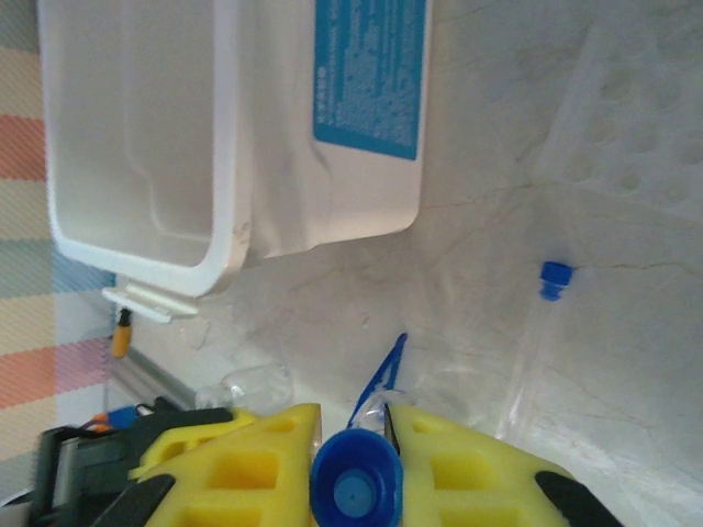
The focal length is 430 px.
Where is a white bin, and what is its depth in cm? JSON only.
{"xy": [143, 132], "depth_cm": 34.1}
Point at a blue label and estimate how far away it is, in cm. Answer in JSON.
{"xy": [368, 71], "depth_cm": 23.1}
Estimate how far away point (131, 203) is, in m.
0.340
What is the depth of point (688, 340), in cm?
20.8
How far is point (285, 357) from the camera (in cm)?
41.5
